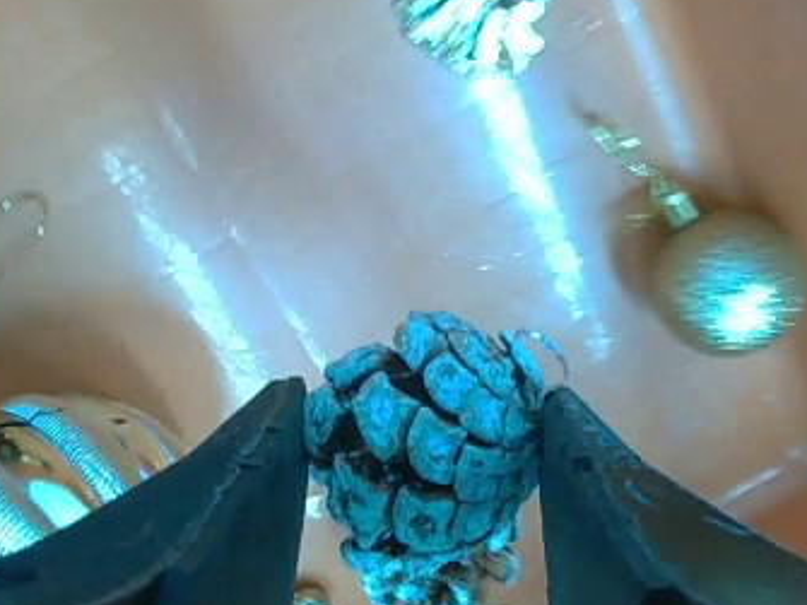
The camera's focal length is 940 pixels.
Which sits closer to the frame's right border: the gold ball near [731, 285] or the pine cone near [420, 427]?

The gold ball.

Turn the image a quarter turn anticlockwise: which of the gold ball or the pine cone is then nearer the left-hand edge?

The gold ball.

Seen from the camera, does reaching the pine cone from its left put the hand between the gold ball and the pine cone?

No.

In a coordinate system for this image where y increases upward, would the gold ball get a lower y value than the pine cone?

No.

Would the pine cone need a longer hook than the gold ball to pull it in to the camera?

No.

